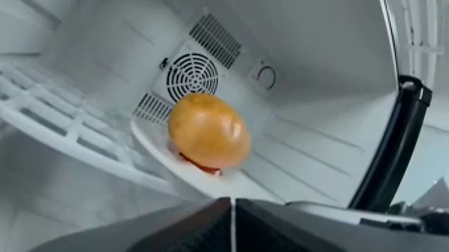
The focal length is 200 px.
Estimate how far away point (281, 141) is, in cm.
34.4
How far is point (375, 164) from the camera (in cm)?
23.9
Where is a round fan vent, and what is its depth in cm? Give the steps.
Position in the image: (190, 71)
Opposite edges: (166, 80), (217, 69)
Apparent size = sqrt((217 - 166)^2 + (80 - 69)^2) = 52 px
Physical size: about 7.9 cm
Distance = focal length * physical size / apparent size = 200 * 7.9 / 52 = 30.4 cm
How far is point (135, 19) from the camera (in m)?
0.23
